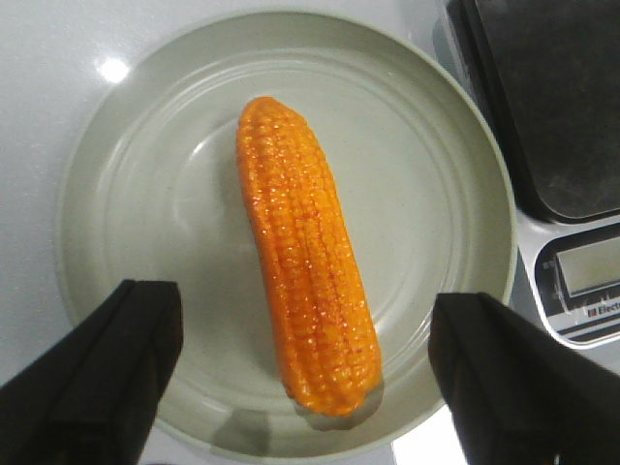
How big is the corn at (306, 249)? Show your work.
Physical size ≈ 13.2 cm
Edge pixels: (275, 100), (341, 414)
Size in the image = sqrt((341 - 275)^2 + (414 - 100)^2) = 321 px
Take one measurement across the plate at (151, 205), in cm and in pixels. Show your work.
Physical size ≈ 19.6 cm
Edge pixels: (164, 426), (401, 43)
Size in the image = sqrt((401 - 164)^2 + (426 - 43)^2) = 450 px
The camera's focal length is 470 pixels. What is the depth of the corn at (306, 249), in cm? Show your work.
Distance = focal length * physical size / size in the image = 470 * 13.2 / 321 = 19.3 cm
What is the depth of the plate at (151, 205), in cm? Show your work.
Distance = focal length * physical size / size in the image = 470 * 19.6 / 450 = 20.5 cm
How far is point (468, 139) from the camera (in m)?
0.230
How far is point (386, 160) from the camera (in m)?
0.240
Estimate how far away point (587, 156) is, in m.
0.221
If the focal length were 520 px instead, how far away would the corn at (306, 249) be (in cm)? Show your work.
Distance = focal length * physical size / size in the image = 520 * 13.2 / 321 = 21.4 cm
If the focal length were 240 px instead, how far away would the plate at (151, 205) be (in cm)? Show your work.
Distance = focal length * physical size / size in the image = 240 * 19.6 / 450 = 10.5 cm
